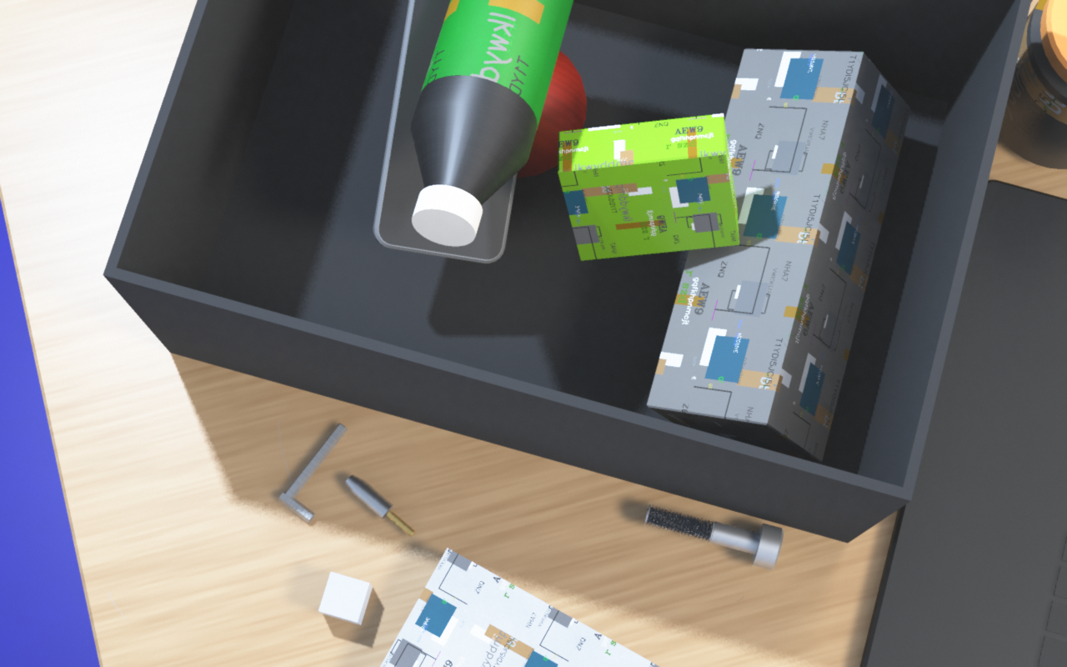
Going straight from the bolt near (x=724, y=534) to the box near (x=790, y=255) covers 15.4 cm.
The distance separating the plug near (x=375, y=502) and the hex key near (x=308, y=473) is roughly 4.0 cm.
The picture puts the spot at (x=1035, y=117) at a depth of 100.7 cm.
